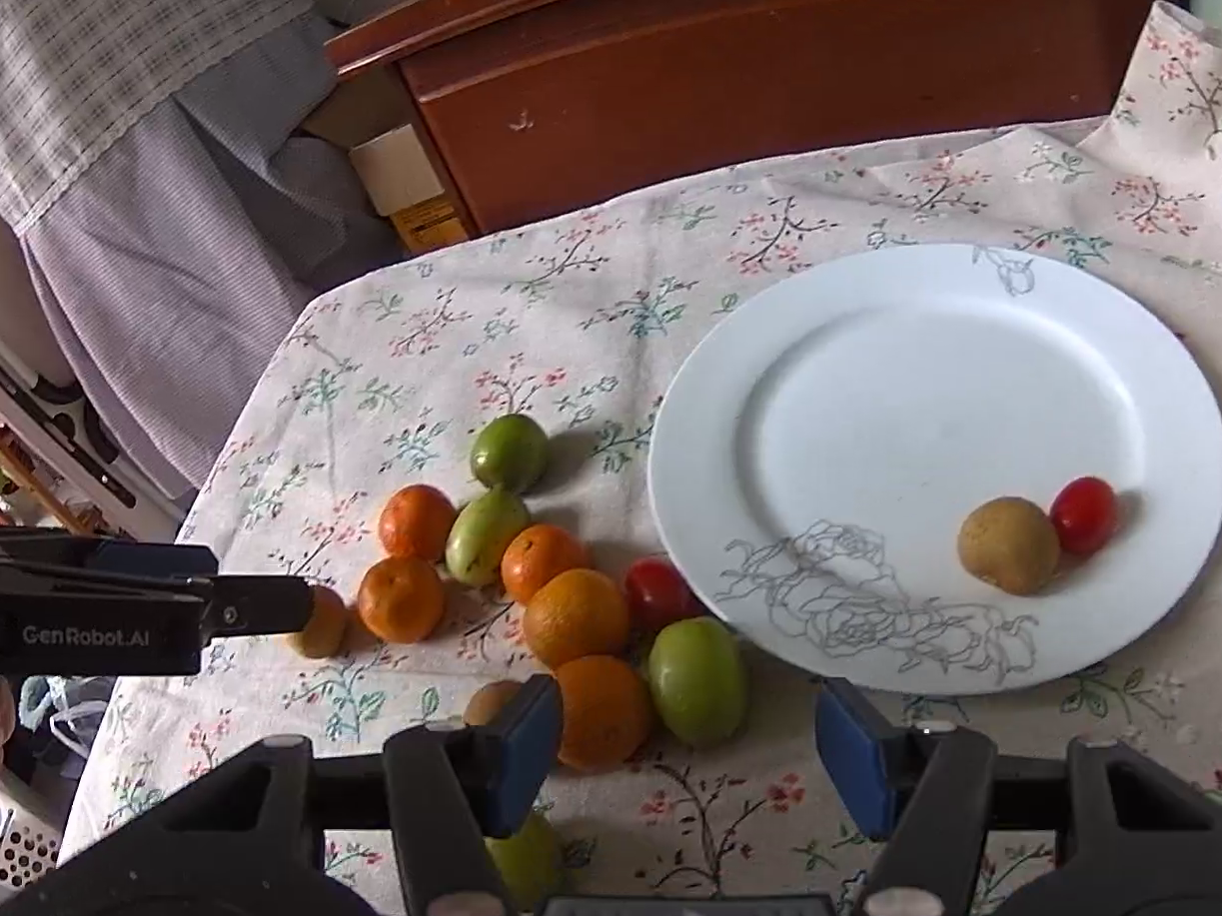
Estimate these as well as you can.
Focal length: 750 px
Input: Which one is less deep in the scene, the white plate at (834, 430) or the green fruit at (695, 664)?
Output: green fruit
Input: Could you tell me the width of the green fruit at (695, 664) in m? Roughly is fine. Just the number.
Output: 0.03
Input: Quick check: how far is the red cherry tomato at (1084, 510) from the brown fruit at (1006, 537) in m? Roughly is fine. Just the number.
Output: 0.03
